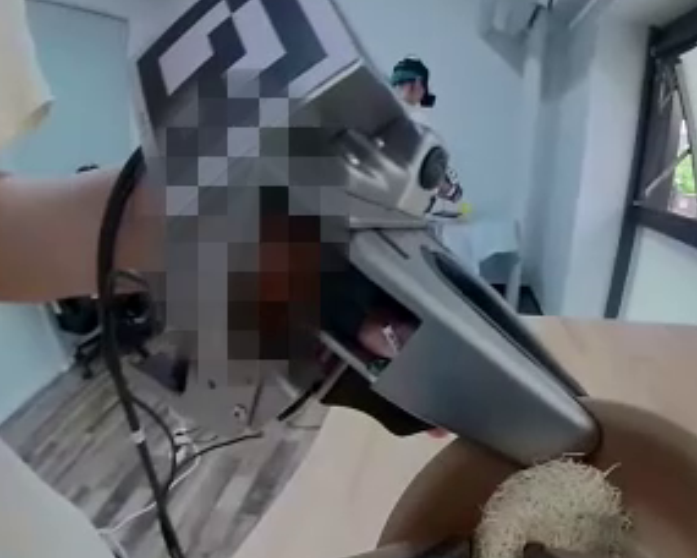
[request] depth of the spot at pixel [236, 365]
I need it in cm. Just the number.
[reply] 13.0
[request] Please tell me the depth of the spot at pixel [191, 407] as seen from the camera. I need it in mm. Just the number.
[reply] 157
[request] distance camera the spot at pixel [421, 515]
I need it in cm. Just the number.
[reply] 11.4
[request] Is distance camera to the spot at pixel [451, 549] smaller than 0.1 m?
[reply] Yes
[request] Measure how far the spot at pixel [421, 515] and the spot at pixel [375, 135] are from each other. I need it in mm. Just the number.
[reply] 146
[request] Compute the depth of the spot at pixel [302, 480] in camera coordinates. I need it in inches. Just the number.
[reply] 14.2
